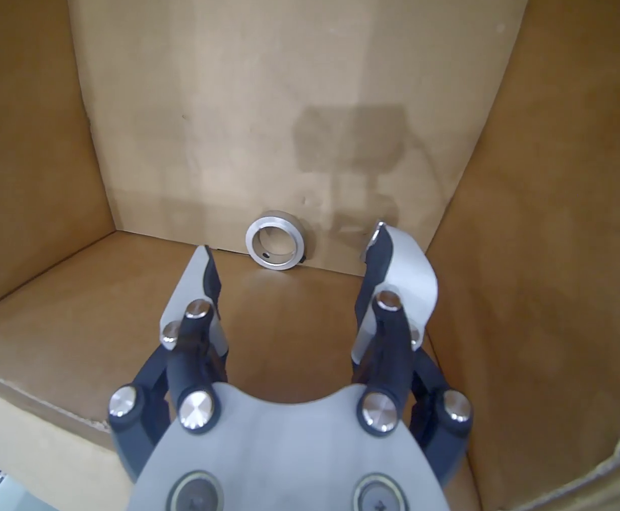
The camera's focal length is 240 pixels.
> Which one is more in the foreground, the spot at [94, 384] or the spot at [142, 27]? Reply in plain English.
Checking the spot at [94, 384] against the spot at [142, 27], the one with less depth is the spot at [94, 384].
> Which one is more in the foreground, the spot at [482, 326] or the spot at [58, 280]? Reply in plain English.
Of the spot at [482, 326] and the spot at [58, 280], the camera is closer to the spot at [482, 326].
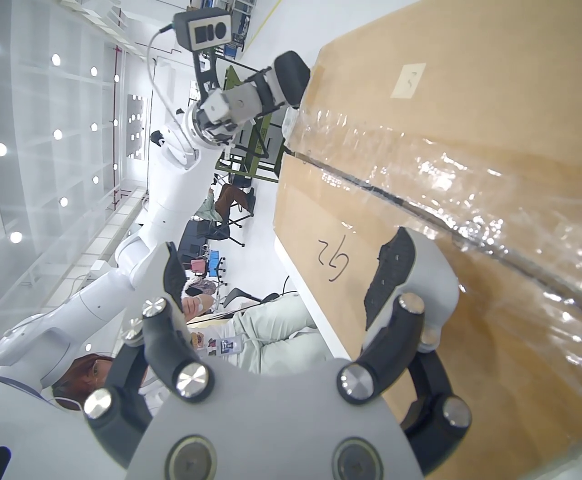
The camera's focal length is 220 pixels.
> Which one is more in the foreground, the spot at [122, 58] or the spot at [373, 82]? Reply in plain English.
Checking the spot at [122, 58] against the spot at [373, 82], the one with less depth is the spot at [373, 82].
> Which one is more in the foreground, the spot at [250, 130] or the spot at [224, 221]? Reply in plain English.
Of the spot at [250, 130] and the spot at [224, 221], the camera is closer to the spot at [250, 130].
